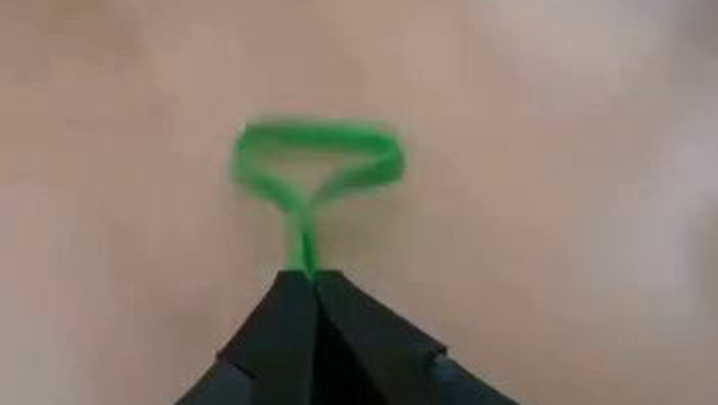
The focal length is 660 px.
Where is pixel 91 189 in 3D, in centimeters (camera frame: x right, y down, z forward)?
(-5.2, -0.3, 12.2)

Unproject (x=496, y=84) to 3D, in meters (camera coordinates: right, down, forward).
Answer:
(0.031, -0.028, 0.163)

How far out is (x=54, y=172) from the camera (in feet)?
0.405

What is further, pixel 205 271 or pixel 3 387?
pixel 205 271

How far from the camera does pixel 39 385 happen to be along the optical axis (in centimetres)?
9.6

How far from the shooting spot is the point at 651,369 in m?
0.119

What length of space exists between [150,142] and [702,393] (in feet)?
0.356

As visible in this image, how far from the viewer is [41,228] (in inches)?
4.51

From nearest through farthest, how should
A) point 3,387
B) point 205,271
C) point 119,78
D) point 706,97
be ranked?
point 3,387 → point 205,271 → point 119,78 → point 706,97

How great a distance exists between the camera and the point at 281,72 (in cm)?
15.4

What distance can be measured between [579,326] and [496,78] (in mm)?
66

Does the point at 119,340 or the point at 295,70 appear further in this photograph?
the point at 295,70

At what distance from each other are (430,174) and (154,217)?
57mm

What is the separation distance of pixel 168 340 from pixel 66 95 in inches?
2.58

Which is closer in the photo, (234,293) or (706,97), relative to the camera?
(234,293)

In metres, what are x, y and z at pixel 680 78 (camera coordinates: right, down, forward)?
(0.077, -0.030, 0.176)

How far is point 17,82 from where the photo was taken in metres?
0.138

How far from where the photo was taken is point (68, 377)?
0.321 feet

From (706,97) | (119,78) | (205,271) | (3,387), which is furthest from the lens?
(706,97)

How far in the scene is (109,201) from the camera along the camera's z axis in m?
0.121

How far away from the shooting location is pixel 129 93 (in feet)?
0.463
